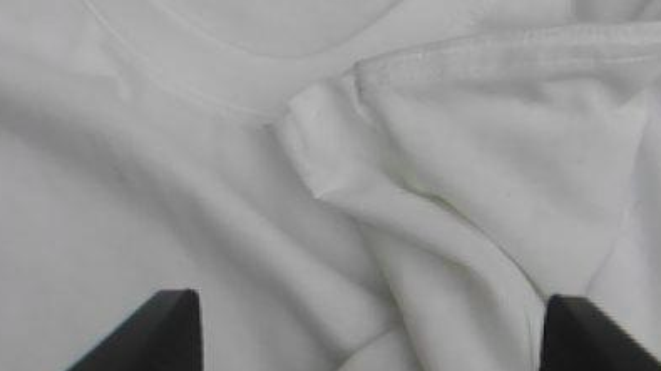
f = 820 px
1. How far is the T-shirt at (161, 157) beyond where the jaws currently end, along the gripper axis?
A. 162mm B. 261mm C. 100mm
A
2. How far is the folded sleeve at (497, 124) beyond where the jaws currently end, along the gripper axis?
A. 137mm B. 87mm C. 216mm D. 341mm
A
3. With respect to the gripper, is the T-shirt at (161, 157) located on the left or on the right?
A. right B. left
B
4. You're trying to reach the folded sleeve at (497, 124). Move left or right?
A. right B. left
A
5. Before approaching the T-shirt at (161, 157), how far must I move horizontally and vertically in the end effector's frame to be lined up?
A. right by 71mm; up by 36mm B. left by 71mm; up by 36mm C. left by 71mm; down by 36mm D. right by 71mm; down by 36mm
C
